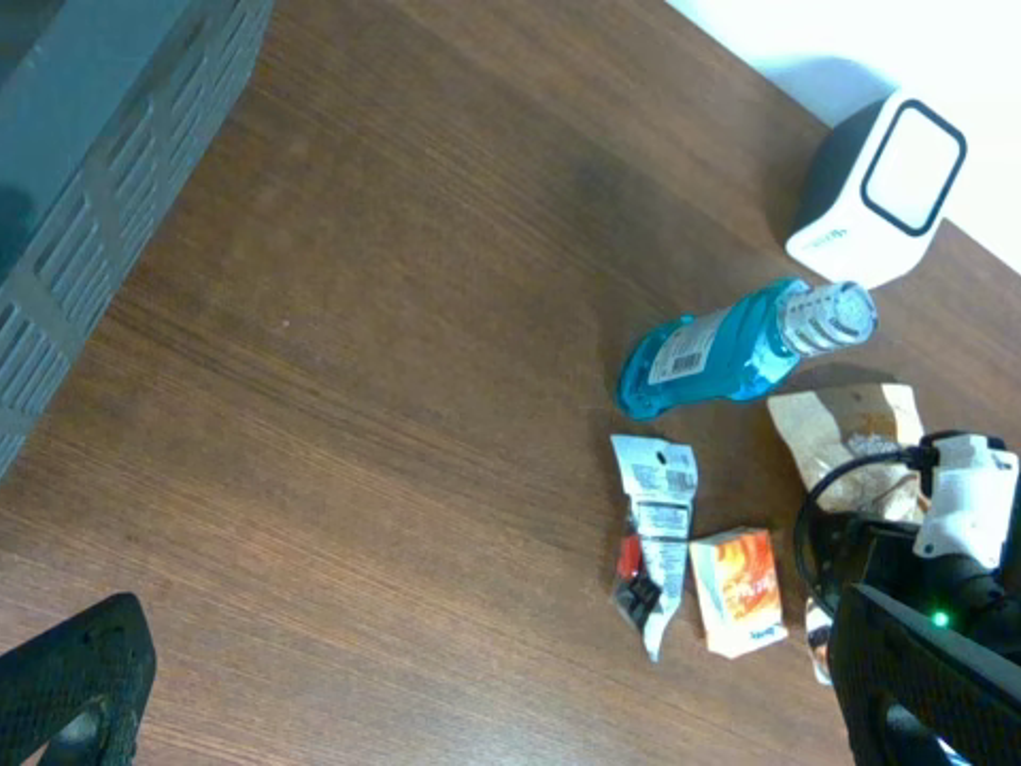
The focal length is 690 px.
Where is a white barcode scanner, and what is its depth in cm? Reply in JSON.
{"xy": [892, 152], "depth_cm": 49.7}
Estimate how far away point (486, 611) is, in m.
0.416
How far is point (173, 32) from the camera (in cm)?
18.1
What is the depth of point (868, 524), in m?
0.423
